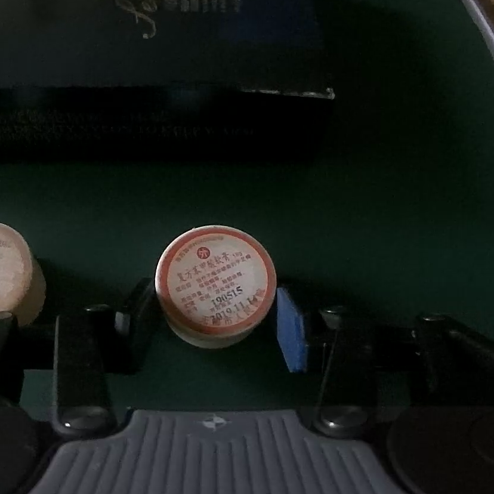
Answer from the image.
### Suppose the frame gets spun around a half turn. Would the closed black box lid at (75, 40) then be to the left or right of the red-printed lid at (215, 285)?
right

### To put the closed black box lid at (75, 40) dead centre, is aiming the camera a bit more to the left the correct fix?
yes

